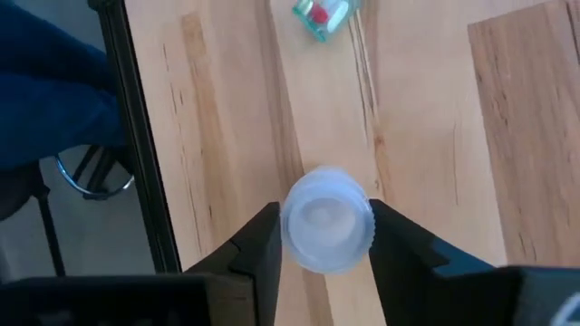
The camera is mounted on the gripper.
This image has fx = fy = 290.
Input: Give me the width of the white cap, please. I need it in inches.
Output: 1.2 inches
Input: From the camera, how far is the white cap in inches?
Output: 3.7 inches
